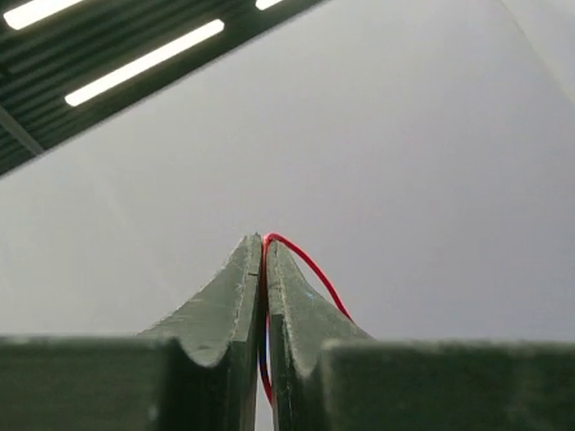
Distance of the point at 151,86 from the lens? I need it in cm. No need to be exact. Leave out the unit.
Answer: 356
Distance of the point at 546,36 from the lens? I need it in cm. No need to be exact. Leave out the unit.
Answer: 95
Distance of the point at 423,187 from the lens? I need it in cm. No need to be exact. Leave out the unit.
Answer: 90
Distance of the point at 36,43 from the lens? I need it in cm. No need to be exact. Leave out the unit.
Answer: 237
Distance of the point at 467,319 from the lens? I need it in cm. No need to be exact. Leave out the unit.
Answer: 88
Distance of the point at 537,113 from the lens? I need it in cm. No need to be exact. Leave out the unit.
Answer: 96
the depth at the point at 570,21? I need it in cm. No need to be exact. Leave out the unit.
Answer: 89
Distance of the point at 467,319 relative to the point at 537,113? I need it in cm. No need to be exact. Leave out the unit.
Answer: 42
